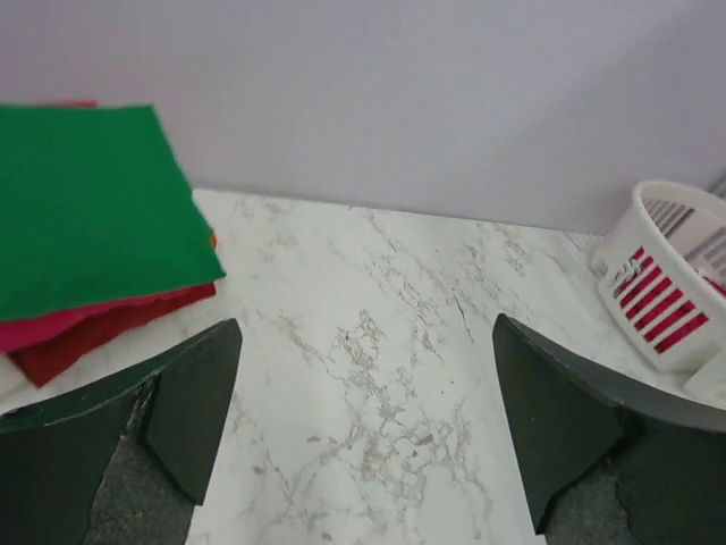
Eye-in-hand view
1. depth from camera for the slatted basket @ (669, 284)
Answer in a sentence.
The slatted basket @ (669, 284) sits 63.9 cm from the camera.
2. Report the depth value at point (332, 495). Answer in a sentence.
The camera is separated from point (332, 495) by 43.2 cm.
3. Depth check: is point (699, 343) in front of point (65, 142) from the camera's point of view? (yes/no)
No
4. Estimate the distance between the camera and point (399, 397). Answer in a sentence.
Point (399, 397) sits 52.7 cm from the camera.
